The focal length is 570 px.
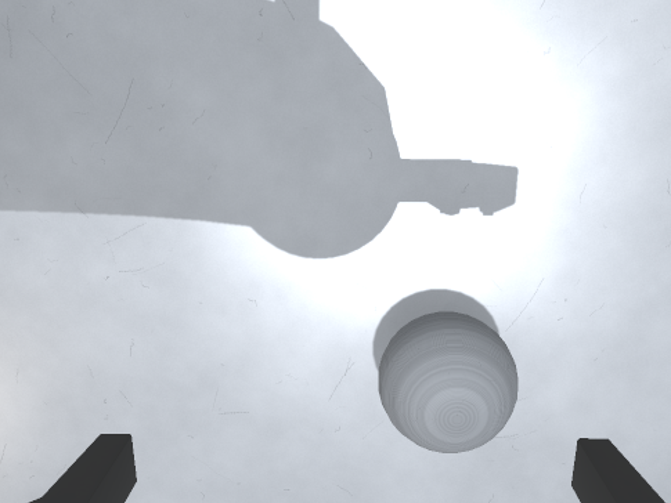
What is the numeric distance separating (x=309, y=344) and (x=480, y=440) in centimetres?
10.4

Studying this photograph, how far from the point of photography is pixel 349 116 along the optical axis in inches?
10.71

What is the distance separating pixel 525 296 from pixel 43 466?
293mm

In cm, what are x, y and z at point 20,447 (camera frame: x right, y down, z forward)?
(-18.3, 11.4, 33.6)

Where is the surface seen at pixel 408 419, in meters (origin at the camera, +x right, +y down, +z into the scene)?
(0.033, 0.075, 0.250)

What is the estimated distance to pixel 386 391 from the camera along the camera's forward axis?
259 mm

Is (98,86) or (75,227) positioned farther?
(75,227)

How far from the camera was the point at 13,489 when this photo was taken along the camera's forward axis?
0.34 meters

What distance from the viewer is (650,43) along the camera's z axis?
255mm

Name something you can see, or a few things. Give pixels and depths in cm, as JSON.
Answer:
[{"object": "ball", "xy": [447, 382], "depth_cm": 24.0}]

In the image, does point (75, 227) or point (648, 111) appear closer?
point (648, 111)

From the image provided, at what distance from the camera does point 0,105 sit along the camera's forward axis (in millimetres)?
280

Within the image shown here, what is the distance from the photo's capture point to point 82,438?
1.090ft

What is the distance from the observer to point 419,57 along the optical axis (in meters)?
0.26

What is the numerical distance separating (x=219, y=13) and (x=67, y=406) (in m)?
0.23

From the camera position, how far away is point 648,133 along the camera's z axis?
0.27 metres

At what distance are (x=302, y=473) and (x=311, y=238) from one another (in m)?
0.14
